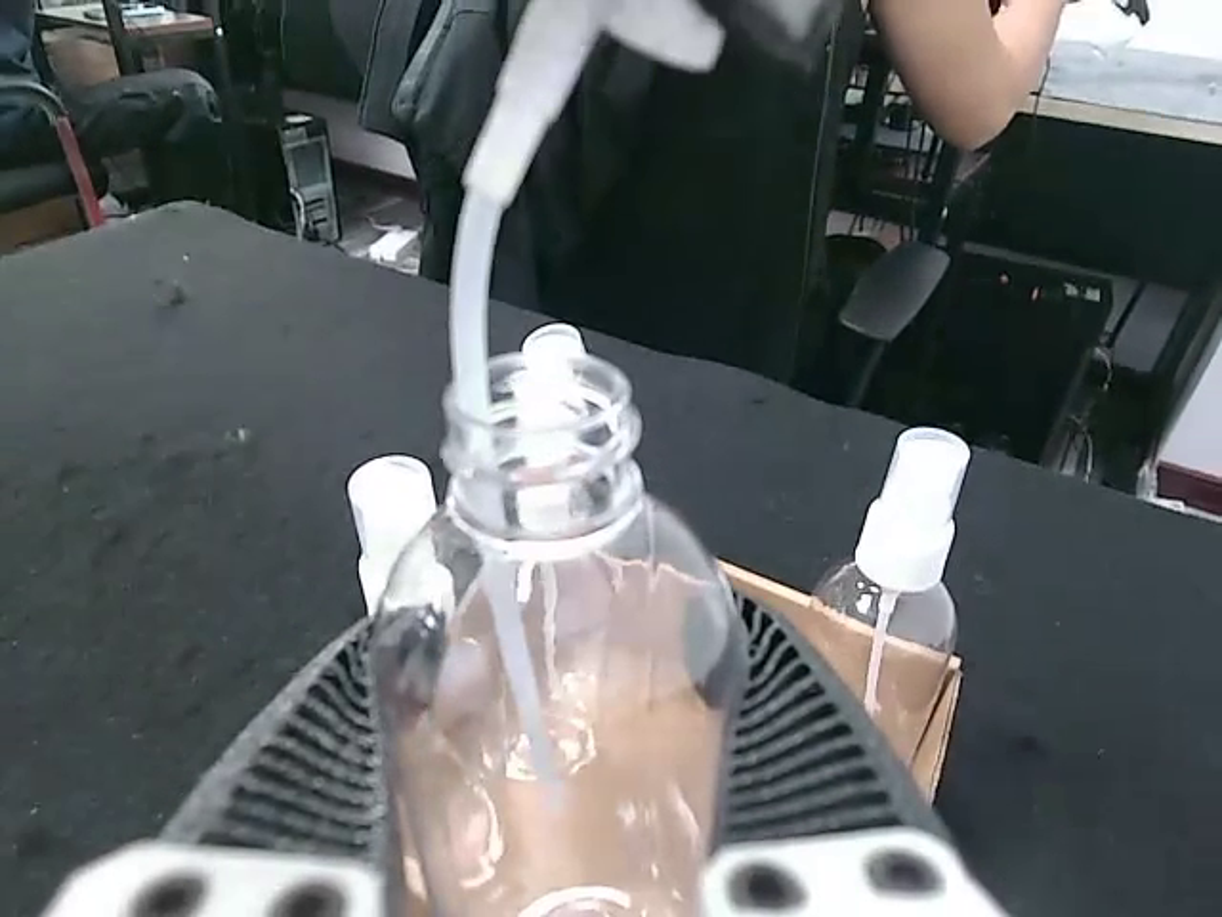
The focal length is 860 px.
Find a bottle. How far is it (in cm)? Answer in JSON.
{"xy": [558, 688], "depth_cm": 10.3}
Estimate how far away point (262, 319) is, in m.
0.61
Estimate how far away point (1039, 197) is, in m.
1.34
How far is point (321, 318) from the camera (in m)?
0.61
